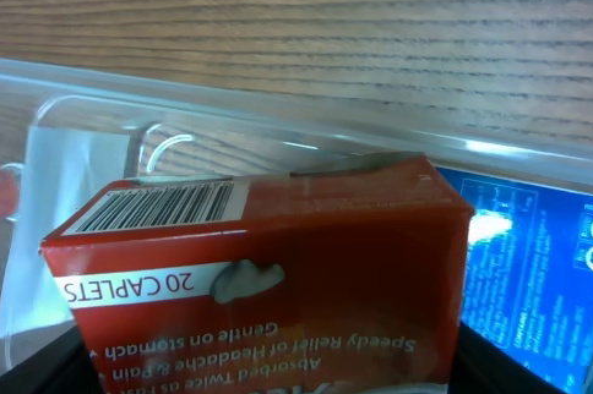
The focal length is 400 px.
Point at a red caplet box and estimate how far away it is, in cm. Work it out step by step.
Location: (262, 274)
Edge pixels: (56, 278), (462, 273)
Apparent size = sqrt((462 - 56)^2 + (278 - 273)^2) = 406 px
Actual size: about 6.8 cm
Distance = focal length * actual size / apparent size = 400 * 6.8 / 406 = 6.7 cm
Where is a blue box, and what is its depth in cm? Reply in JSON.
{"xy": [544, 260], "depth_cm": 13.1}
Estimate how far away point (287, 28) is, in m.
0.190
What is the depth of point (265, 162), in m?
0.195
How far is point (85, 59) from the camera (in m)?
0.223
